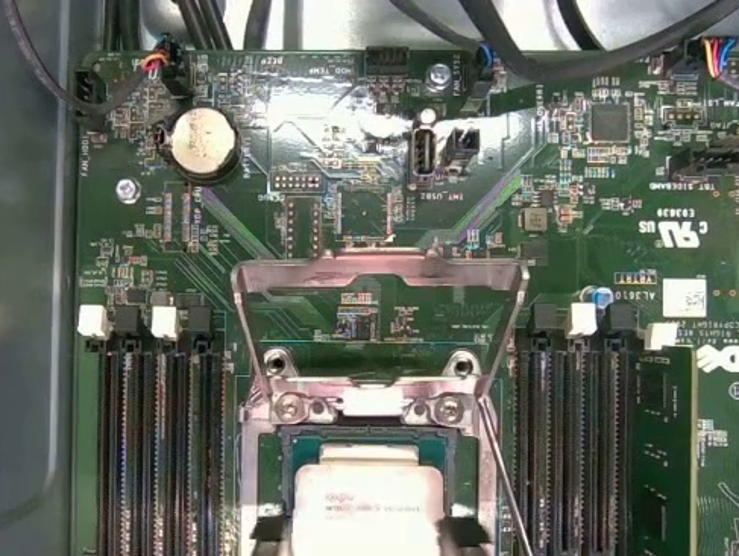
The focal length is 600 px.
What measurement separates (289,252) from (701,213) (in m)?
0.126

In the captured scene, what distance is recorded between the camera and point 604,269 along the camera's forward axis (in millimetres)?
186

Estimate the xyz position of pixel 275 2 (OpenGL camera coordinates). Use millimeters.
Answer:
(-32, 92, -204)

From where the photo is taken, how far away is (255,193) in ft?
0.604

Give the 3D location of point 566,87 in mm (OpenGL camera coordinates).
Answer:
(60, 58, -190)

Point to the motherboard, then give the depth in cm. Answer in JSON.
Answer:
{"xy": [364, 196], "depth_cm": 18.5}

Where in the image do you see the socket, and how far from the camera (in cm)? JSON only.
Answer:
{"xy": [372, 401], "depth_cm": 17.5}

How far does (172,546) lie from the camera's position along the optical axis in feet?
0.568

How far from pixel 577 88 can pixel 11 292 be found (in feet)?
0.567

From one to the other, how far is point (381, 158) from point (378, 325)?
5.1 centimetres

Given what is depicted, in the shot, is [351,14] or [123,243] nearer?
[123,243]

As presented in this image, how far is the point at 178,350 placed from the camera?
0.174 metres

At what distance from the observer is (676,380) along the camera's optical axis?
157 millimetres

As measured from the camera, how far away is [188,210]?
0.183m

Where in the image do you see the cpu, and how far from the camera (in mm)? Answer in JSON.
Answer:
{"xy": [364, 523], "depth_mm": 169}

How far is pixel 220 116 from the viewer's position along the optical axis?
0.179 metres

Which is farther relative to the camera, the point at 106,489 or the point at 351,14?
the point at 351,14

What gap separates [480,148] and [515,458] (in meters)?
0.092

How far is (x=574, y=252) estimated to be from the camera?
0.609 feet
